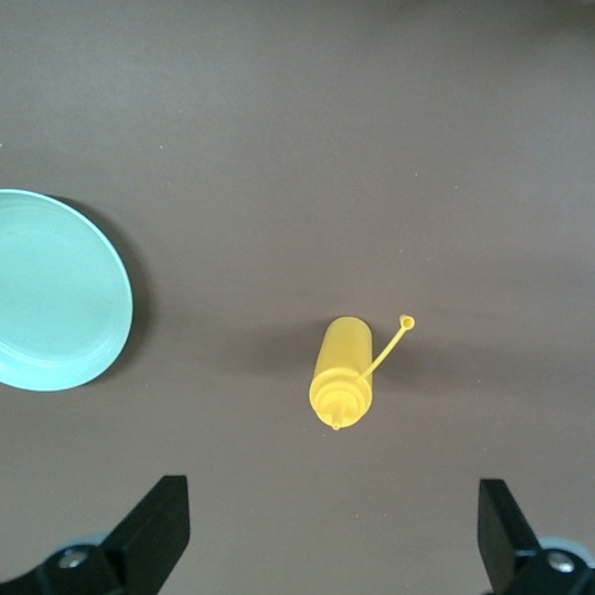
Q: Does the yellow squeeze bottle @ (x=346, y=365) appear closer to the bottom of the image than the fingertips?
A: no
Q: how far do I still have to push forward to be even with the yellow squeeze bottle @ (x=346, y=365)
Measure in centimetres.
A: 21.3
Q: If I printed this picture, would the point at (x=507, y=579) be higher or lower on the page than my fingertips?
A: lower
